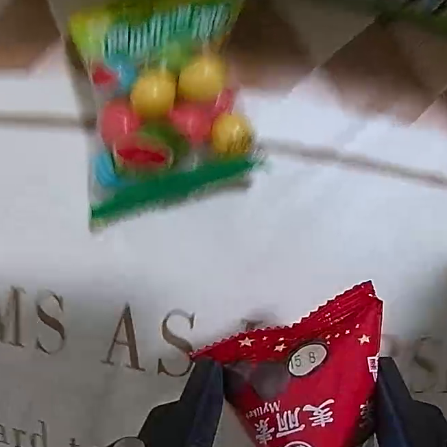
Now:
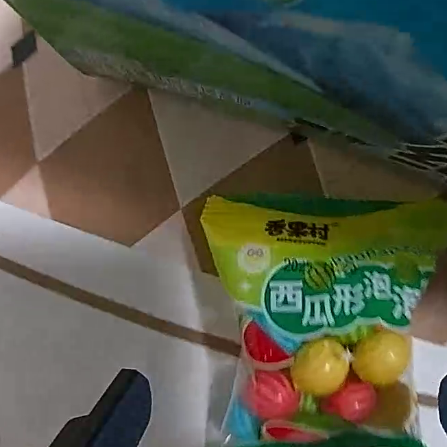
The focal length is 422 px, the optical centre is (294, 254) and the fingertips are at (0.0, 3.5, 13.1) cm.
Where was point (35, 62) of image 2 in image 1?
out of view
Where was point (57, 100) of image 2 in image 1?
out of view
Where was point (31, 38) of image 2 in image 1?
out of view
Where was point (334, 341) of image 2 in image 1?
[158, 68]
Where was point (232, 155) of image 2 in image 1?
out of view
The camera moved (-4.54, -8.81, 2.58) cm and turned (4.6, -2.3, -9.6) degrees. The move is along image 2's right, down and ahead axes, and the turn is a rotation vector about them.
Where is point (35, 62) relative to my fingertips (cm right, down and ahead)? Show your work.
In image 1: out of view, so can't triangulate
Depth ≈ 14.0 cm
Right of the camera ≈ -10.9 cm
Down from the camera ≈ -8.1 cm
Offset = (right, down, depth) − fingertips = (-10.9, -8.1, 14.0) − (0.0, 3.5, 13.1) = (-10.9, -11.6, 0.9) cm
Between the fingers? no
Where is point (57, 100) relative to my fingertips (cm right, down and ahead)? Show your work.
In image 1: out of view, so can't triangulate
Depth ≈ 14.2 cm
Right of the camera ≈ -9.5 cm
Down from the camera ≈ -6.2 cm
Offset = (right, down, depth) − fingertips = (-9.5, -6.2, 14.2) − (0.0, 3.5, 13.1) = (-9.5, -9.7, 1.1) cm
Between the fingers? no
